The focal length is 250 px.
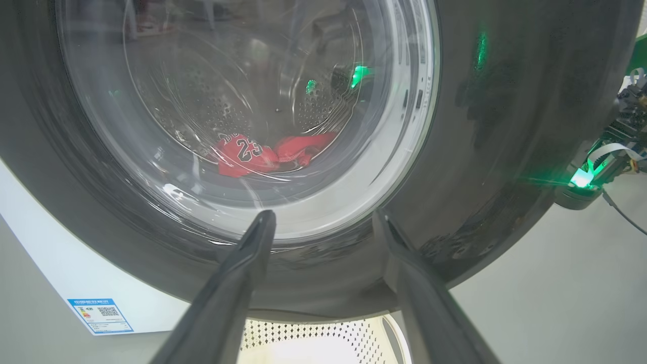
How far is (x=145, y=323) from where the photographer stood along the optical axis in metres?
0.45

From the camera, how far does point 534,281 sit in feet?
2.40

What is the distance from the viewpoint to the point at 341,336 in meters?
0.51

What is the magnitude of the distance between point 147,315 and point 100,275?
12.5 cm

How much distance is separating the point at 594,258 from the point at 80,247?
145.4cm

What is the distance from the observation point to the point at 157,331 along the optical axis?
0.47 metres

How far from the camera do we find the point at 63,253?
0.33 meters

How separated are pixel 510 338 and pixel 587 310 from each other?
1.054 feet

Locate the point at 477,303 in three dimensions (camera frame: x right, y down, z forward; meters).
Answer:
(0.412, 0.289, 0.644)

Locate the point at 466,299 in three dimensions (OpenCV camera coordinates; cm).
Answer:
(37.9, 27.9, 64.3)

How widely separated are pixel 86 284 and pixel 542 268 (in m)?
1.18

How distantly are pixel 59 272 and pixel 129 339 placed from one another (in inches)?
8.57

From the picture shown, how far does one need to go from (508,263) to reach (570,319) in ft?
0.67

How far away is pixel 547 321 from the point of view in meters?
0.62

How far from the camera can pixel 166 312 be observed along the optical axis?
437mm

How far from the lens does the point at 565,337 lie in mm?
582

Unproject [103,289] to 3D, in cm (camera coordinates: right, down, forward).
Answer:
(-35.3, 15.1, 37.7)

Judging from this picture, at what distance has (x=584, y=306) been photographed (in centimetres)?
66.8
